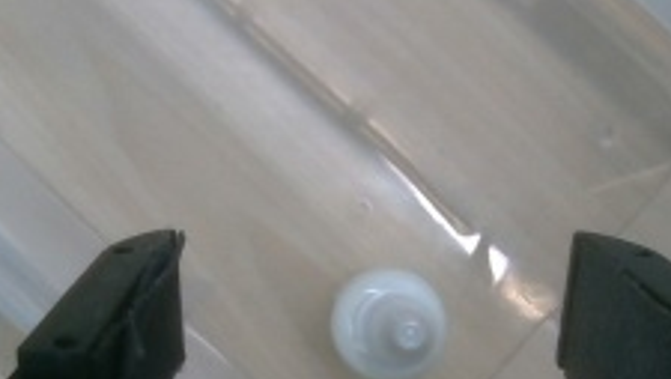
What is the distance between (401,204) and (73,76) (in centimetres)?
12.5

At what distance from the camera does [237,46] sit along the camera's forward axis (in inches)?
9.18

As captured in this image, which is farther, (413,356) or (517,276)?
(517,276)

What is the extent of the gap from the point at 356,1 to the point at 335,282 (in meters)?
0.100

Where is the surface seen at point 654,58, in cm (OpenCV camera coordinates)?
(11.4, -4.6, 23.8)

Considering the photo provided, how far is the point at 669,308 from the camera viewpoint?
79mm

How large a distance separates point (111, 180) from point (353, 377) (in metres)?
0.108

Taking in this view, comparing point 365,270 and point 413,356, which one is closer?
point 413,356

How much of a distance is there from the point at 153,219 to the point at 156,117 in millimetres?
36

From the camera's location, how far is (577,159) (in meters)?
0.232

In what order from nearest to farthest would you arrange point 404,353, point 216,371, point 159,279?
point 159,279 < point 404,353 < point 216,371

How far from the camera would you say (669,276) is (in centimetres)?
8.7

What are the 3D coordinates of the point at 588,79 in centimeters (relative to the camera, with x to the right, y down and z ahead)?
(9.0, -3.9, 23.6)

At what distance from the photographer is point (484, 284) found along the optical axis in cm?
22.4

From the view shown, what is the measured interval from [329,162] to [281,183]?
18mm

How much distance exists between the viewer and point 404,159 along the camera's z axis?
229mm

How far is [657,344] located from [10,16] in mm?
233

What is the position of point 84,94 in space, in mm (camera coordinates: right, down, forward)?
(-89, -34, 229)

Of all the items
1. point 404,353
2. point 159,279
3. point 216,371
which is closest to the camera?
point 159,279

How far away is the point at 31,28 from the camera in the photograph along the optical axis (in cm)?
23.1

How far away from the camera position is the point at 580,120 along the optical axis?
0.234 m

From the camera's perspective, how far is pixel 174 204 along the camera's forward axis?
22.4cm

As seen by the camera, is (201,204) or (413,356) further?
(201,204)
